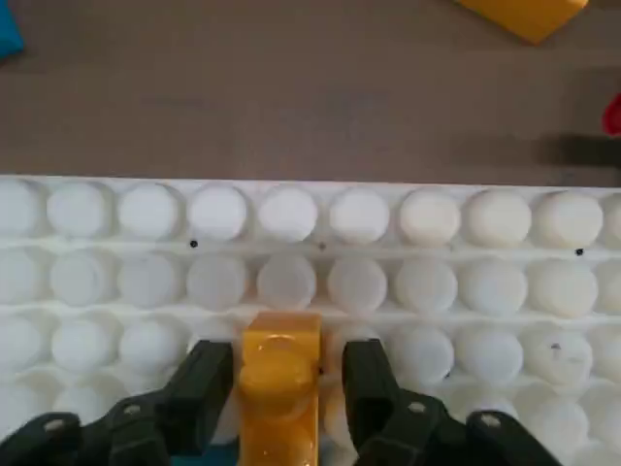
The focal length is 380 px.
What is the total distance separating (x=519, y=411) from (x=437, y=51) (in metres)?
0.183

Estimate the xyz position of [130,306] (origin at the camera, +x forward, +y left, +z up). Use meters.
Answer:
(0.177, 0.087, -0.033)

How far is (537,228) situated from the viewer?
0.168 meters

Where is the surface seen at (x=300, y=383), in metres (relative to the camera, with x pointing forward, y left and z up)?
(0.138, 0.005, -0.054)

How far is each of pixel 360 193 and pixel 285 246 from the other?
0.041 metres

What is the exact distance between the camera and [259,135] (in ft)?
0.657

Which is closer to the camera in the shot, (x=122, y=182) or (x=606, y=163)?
(x=122, y=182)

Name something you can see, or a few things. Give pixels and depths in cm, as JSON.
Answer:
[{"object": "yellow block", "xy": [279, 389], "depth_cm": 13.7}]

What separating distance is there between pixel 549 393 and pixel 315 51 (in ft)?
0.668

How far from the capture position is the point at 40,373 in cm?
17.7

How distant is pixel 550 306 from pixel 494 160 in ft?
0.261

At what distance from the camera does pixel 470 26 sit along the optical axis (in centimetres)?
19.6

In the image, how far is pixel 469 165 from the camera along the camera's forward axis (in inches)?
7.88

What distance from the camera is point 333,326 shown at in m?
0.174

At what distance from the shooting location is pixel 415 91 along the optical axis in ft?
0.651

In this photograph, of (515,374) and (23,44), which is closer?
(515,374)

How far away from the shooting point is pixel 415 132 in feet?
0.654
